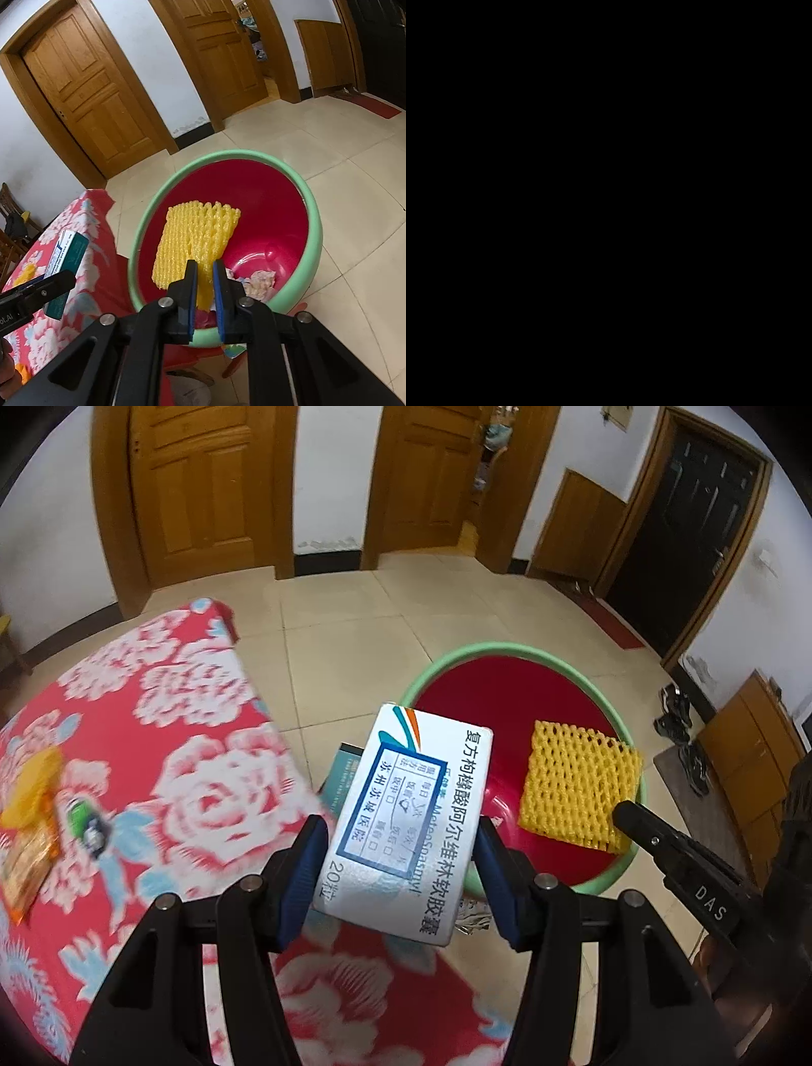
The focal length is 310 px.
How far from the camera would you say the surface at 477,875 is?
The estimated depth of the surface at 477,875 from the camera is 19 cm.

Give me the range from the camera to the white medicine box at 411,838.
From the viewpoint of this photo, the white medicine box at 411,838 is 11 cm away.

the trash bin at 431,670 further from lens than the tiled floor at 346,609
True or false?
false

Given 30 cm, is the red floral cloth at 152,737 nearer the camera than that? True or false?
true

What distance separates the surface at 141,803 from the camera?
Looking through the camera, the surface at 141,803 is about 14 cm away.

